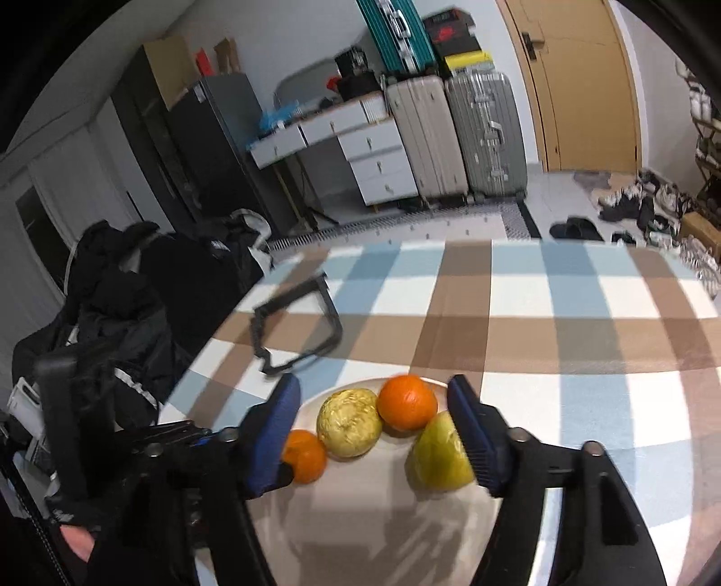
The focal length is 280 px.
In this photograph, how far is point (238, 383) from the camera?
0.303m

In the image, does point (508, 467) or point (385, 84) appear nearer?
point (508, 467)

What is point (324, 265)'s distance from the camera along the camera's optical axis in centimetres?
44.4

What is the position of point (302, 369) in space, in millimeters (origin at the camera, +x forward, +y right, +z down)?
(288, -77, 62)

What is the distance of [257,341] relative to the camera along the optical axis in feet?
1.072

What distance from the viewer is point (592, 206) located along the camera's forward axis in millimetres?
1106

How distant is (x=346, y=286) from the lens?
377mm

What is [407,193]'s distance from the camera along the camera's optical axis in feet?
5.176

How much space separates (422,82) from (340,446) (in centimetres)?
157.0

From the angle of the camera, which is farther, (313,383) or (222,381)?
(222,381)

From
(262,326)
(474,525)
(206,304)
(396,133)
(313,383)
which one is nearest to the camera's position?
(474,525)

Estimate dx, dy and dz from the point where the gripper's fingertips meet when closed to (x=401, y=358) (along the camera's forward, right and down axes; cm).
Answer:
(12.7, 2.5, 0.8)

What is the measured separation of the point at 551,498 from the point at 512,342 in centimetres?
14.0

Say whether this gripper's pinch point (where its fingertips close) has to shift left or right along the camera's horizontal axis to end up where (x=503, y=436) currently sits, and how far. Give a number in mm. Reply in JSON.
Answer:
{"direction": "right", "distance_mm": 40}

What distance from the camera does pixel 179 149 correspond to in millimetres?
1736

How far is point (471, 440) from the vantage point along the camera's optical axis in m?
0.084

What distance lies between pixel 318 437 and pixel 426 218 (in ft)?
4.898

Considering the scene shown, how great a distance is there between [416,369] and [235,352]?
258 mm

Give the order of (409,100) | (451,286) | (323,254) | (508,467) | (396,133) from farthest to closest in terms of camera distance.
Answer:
(396,133) > (409,100) > (323,254) > (451,286) > (508,467)

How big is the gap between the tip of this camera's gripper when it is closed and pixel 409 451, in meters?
0.088

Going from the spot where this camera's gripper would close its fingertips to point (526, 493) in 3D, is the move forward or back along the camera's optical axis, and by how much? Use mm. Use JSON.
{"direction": "back", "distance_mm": 79}

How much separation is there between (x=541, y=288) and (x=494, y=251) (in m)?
0.093

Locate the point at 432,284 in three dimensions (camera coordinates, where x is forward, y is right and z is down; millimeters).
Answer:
(322, 70, -32)

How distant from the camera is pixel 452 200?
1.518m

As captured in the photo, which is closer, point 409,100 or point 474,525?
point 474,525

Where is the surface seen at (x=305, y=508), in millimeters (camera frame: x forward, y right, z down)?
(169, -52, 151)

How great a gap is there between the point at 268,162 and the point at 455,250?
5.653 ft
